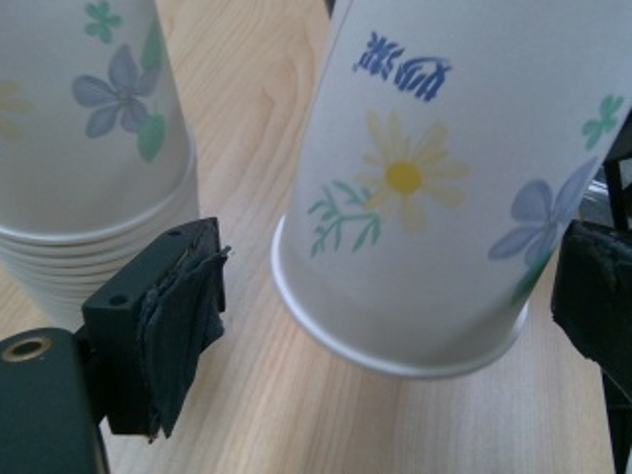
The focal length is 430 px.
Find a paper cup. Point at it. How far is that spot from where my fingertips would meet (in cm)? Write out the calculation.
Where the fingertips would meet: at (382, 265), depth ≈ 11.4 cm
Paper cup: at (476, 93), depth ≈ 6.8 cm
Forward = object depth − fingertip depth = 6.8 − 11.4 = -4.6 cm
Right of the fingertips ≈ 1.1 cm
Down from the fingertips ≈ -3.0 cm
Total distance = √(forward² + right² + down²) = √((-4.6)² + 1.1² + (-3.0)²) = 5.6 cm
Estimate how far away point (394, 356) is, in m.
0.10
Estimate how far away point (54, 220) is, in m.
0.12
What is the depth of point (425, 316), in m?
0.09
